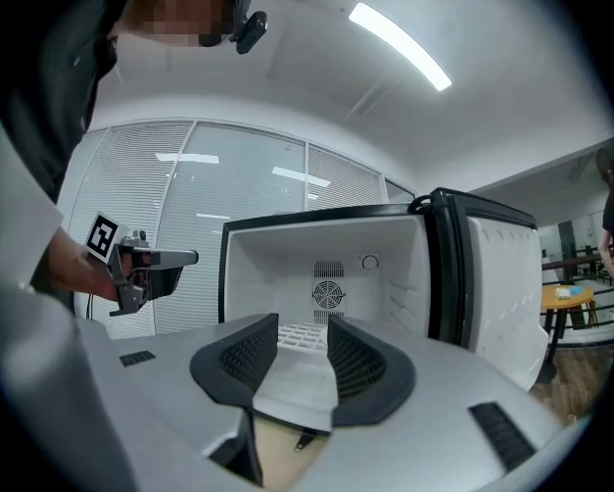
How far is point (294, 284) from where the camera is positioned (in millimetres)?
465

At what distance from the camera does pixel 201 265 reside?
0.87 metres

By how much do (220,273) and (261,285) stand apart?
0.450ft

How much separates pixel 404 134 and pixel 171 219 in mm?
3348

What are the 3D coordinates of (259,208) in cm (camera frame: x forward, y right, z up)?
(109.1, -36.3, 29.1)

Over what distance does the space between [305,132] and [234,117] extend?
750mm

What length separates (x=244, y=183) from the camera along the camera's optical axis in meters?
1.06

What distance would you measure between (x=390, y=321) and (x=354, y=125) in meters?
2.47

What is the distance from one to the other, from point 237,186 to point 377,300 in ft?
3.82

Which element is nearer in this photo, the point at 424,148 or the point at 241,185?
the point at 241,185

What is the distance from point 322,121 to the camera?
152.4 cm

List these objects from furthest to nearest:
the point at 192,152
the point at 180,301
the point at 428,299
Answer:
the point at 192,152 > the point at 180,301 > the point at 428,299

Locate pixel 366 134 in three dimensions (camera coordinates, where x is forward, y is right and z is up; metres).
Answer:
(1.821, 0.901, 1.671)

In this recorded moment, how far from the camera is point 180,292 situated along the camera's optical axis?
781 millimetres

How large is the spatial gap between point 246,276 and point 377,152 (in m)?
2.39

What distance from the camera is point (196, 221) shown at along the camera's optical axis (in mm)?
887

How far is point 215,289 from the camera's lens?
88.7 cm

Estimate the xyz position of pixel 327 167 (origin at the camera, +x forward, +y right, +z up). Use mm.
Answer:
(1427, 216, 824)

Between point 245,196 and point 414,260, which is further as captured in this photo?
point 245,196

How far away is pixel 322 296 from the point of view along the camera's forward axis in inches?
16.50

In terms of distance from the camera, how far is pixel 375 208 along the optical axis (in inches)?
8.68

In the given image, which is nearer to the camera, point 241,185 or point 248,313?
point 248,313

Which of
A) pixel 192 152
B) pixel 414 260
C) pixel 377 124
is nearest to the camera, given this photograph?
pixel 414 260
